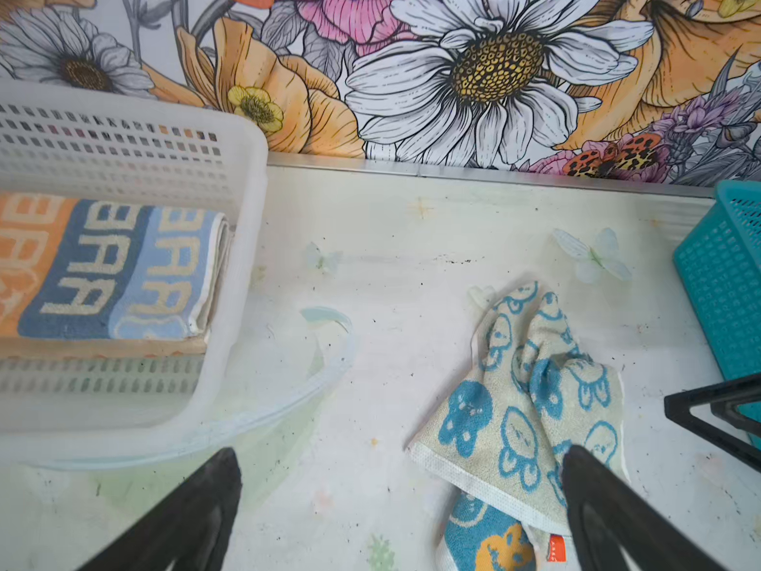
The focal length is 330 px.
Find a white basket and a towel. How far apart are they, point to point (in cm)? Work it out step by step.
White basket: at (40, 138), depth ≈ 29.7 cm
Towel: at (66, 270), depth ≈ 27.8 cm
Offset in the image plane ≈ 12.0 cm
Depth offset = 29.7 - 27.8 = 1.9 cm
Straight-line distance = sqrt(offset in the image plane^2 + depth offset^2) = sqrt(12.0^2 + 1.9^2) = 12.1 cm
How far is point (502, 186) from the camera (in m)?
0.48
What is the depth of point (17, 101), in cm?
27.5
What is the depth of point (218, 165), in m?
0.33
